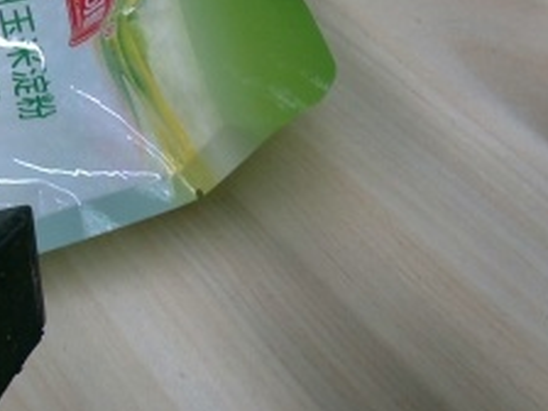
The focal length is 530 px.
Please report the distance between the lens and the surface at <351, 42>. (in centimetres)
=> 17.3 cm
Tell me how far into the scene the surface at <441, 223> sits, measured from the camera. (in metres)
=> 0.150 m
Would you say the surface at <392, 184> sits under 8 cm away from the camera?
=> no
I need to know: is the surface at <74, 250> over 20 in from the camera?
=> no
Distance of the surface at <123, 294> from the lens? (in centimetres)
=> 16.6 cm
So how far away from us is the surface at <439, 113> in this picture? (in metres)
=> 0.159 m
